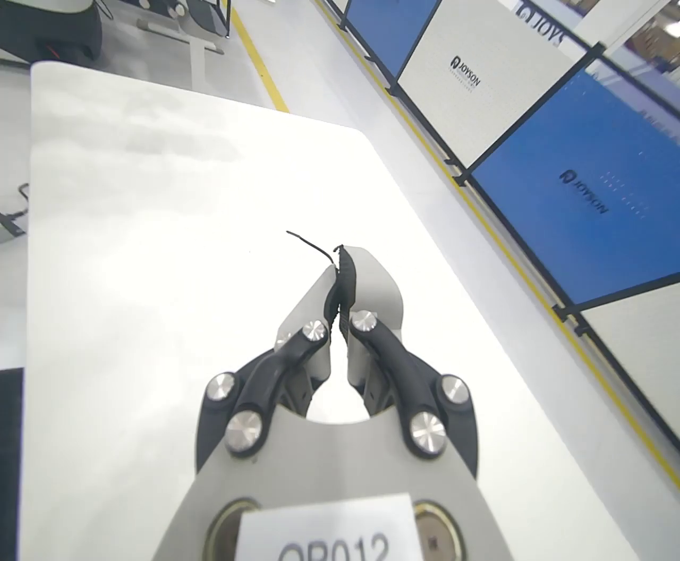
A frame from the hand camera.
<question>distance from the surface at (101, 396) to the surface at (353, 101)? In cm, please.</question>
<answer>228.9 cm</answer>
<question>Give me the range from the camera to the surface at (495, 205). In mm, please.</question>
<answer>1908 mm</answer>
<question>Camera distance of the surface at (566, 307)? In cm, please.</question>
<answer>166.8 cm</answer>
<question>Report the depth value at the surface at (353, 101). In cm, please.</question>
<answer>195.7 cm</answer>
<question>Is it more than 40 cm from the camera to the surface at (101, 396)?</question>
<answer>No</answer>
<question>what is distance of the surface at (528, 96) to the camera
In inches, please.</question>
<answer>62.5 in</answer>
